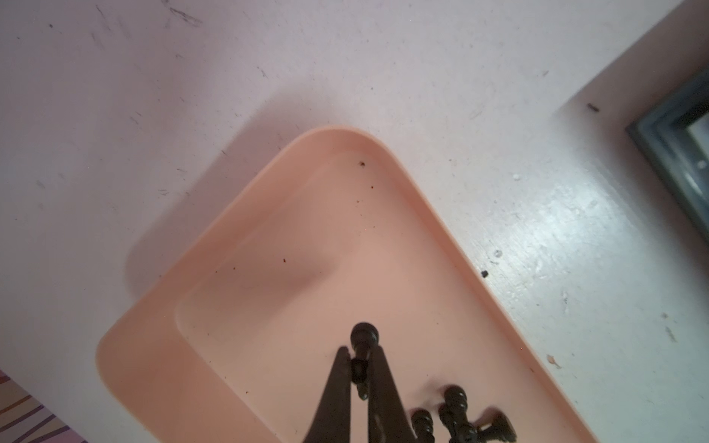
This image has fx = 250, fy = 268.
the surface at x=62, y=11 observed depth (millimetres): 131
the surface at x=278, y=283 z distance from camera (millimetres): 151
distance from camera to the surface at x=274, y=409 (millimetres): 177
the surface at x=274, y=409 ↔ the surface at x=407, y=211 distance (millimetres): 159
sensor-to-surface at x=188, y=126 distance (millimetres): 137
